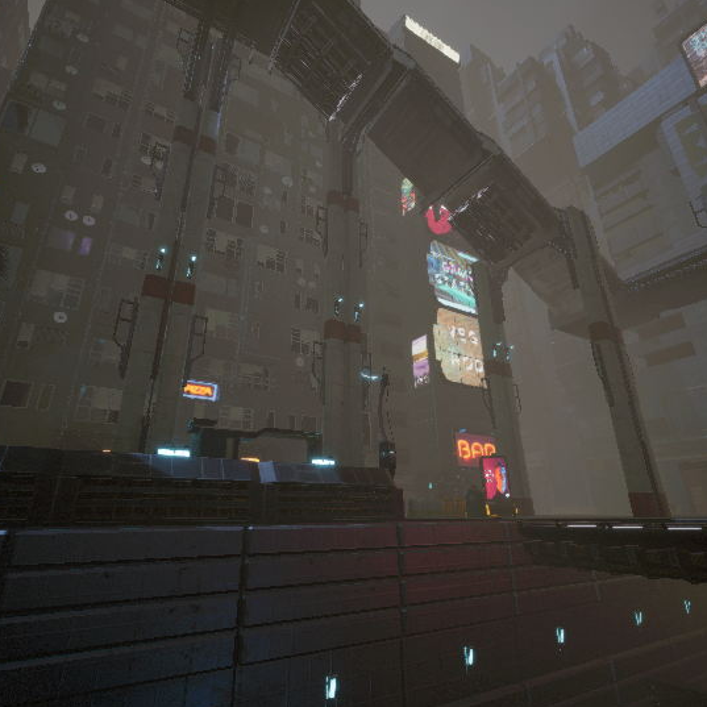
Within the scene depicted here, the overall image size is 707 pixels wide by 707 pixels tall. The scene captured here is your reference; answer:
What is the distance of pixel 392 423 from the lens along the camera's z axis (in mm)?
35178

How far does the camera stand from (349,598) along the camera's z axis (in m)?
14.4

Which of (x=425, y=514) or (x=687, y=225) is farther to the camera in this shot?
(x=687, y=225)

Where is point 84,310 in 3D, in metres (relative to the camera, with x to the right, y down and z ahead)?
(-14.82, -2.42, 22.83)

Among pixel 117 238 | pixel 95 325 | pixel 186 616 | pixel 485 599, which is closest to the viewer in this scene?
pixel 186 616

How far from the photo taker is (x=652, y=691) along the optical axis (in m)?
20.9

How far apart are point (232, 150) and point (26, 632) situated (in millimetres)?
31149

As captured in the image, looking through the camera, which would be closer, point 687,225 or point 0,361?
point 0,361

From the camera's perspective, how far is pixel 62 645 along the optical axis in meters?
10.2

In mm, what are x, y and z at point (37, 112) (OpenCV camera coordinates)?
(-17924, -13683, 23135)

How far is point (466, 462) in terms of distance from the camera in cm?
3338

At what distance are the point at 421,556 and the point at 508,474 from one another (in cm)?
1123

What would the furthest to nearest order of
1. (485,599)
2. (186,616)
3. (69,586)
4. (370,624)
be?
(485,599) → (370,624) → (186,616) → (69,586)

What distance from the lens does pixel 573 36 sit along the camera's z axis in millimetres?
74091

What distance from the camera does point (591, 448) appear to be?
5373cm

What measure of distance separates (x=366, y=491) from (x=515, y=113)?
75.1m

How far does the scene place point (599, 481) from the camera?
52.4 metres

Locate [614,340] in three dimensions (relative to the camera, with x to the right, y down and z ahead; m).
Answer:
(14.51, -0.77, 23.83)

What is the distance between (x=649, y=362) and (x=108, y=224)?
48.2 m

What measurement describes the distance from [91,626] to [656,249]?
2084 inches

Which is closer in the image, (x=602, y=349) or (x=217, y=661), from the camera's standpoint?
(x=217, y=661)

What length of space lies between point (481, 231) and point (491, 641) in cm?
2228

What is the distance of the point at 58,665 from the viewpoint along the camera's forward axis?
1008 centimetres
